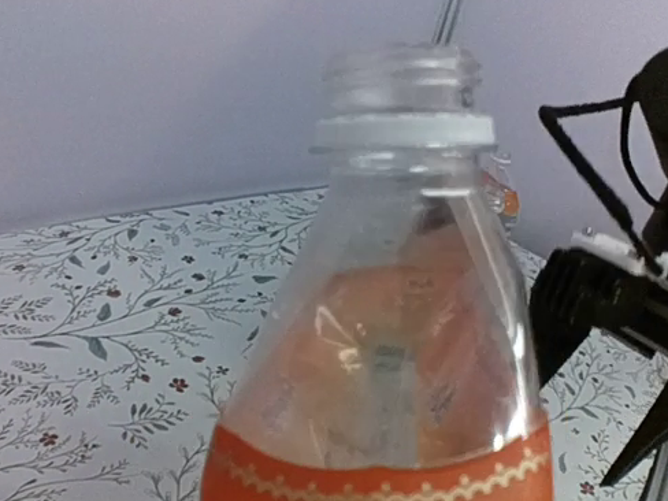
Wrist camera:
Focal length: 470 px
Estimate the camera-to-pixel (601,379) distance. 531 millimeters
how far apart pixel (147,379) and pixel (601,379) 542 millimeters
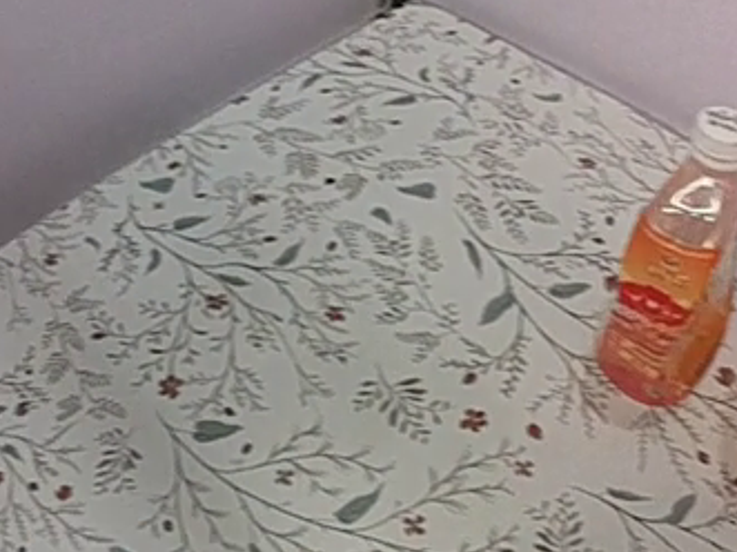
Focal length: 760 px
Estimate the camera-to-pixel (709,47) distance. 568 millimeters
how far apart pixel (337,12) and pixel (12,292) 468 millimeters
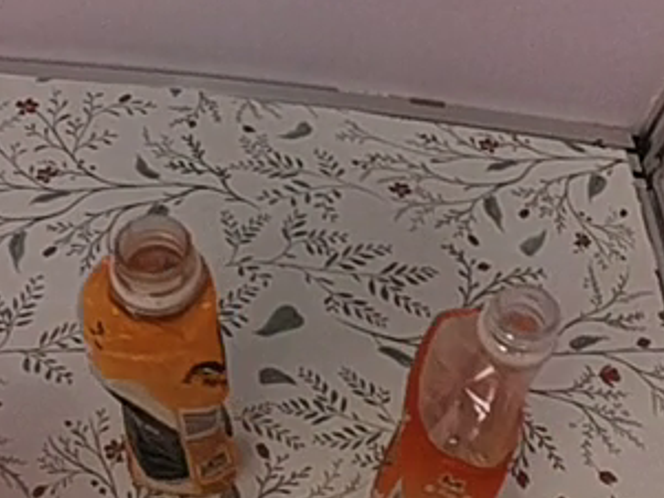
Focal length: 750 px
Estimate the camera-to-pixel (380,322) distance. 482 millimeters
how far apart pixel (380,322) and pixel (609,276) 179 millimeters
